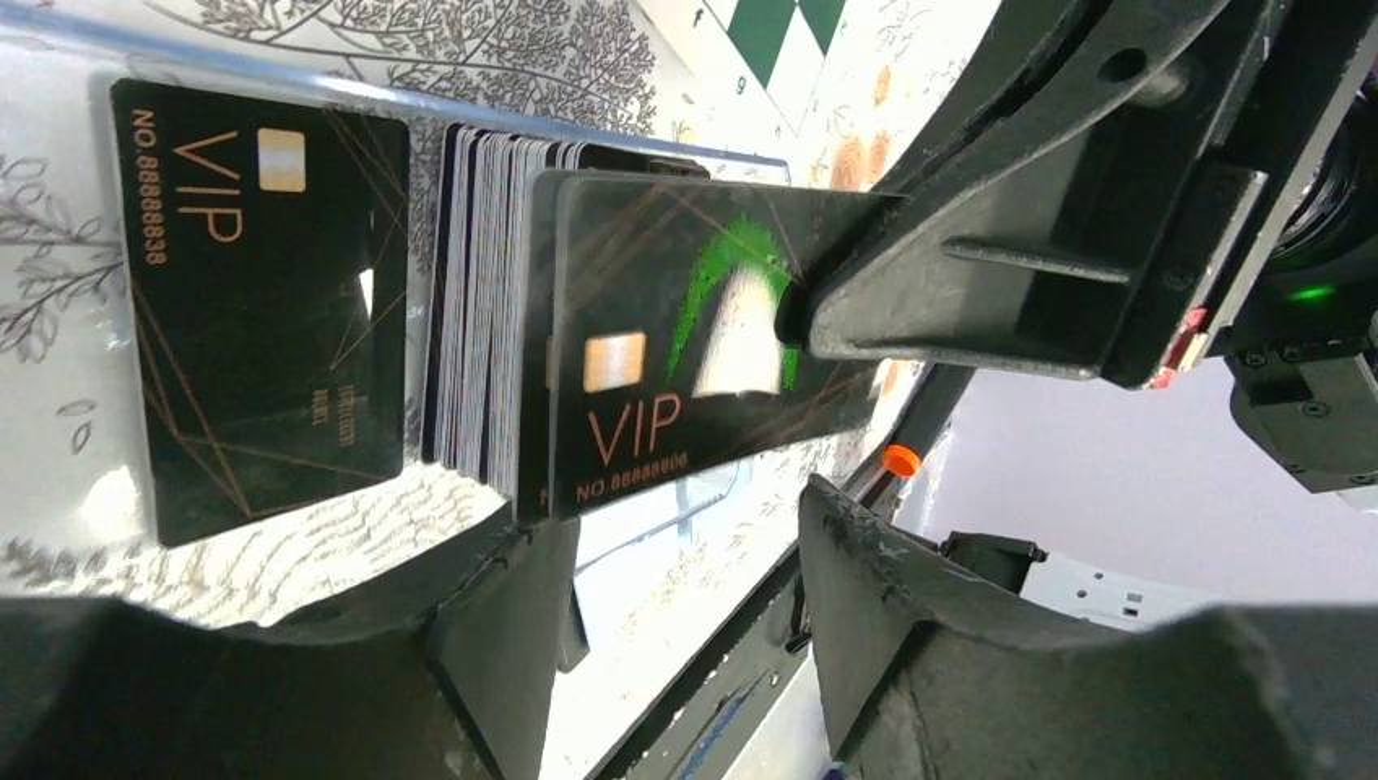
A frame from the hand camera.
the dark card at [260, 182] grip opening (inches)	2.0
the dark card at [260, 182] maximum length (inches)	3.4
the dark card at [260, 182] depth value (inches)	5.1
